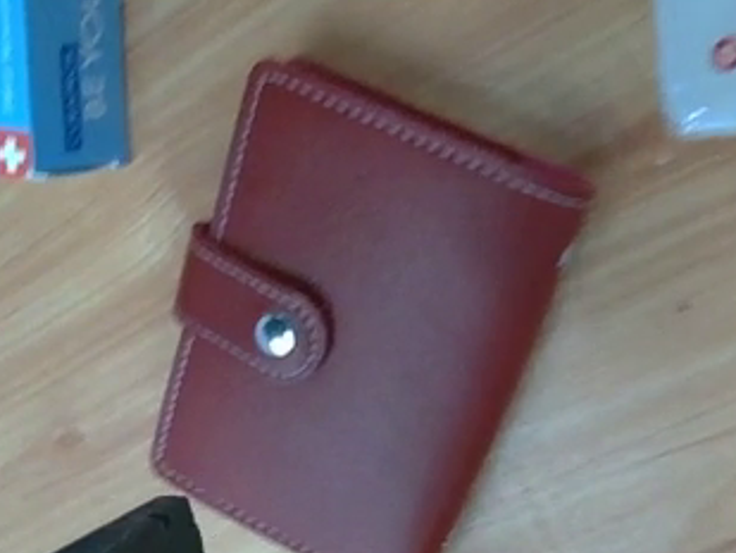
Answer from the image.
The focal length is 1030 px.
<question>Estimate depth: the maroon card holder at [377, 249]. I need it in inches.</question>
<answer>8.4 inches.</answer>
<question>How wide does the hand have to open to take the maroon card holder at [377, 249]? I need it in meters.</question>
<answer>Just about 0.077 meters.</answer>
